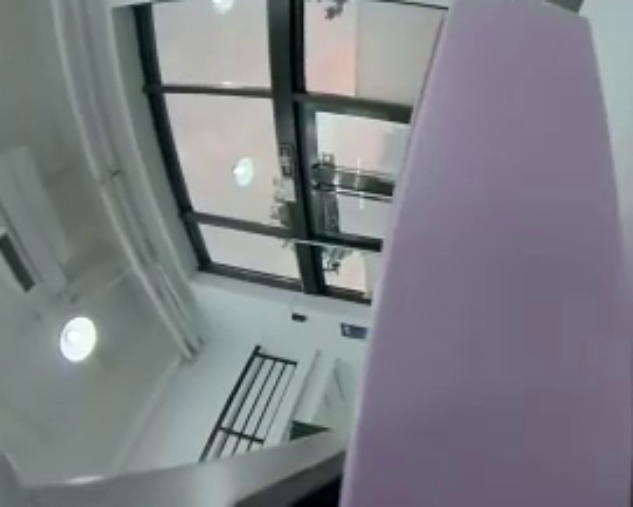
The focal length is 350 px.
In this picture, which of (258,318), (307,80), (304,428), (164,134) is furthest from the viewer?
(258,318)

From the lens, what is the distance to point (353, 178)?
3.723m

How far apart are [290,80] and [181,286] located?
3.636 meters

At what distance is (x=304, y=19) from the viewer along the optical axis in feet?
9.656

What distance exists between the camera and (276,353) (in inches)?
237.44

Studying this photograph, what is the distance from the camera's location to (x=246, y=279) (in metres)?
5.558

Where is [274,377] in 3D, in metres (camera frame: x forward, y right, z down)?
(5.685, -0.720, 1.889)

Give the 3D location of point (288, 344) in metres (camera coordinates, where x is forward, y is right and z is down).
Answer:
(5.716, -0.470, 1.392)

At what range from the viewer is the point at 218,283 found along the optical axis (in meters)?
5.575

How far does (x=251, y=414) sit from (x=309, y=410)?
89.9cm

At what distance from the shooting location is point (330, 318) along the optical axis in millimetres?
4892

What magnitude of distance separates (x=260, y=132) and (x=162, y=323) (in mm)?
4045

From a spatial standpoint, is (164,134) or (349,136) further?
(164,134)

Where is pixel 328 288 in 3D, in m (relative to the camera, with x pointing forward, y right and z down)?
(5.003, 0.148, 0.475)

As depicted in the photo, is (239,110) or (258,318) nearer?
(239,110)

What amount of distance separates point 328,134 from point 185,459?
4.628m

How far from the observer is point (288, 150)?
3.785 meters

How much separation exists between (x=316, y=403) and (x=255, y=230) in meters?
2.505

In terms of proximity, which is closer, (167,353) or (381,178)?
(381,178)

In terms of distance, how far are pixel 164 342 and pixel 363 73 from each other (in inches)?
209.53

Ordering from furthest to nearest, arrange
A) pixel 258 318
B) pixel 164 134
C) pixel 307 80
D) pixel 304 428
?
pixel 258 318 → pixel 164 134 → pixel 307 80 → pixel 304 428

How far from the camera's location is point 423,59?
271.2cm

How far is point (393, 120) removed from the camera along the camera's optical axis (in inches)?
124.42
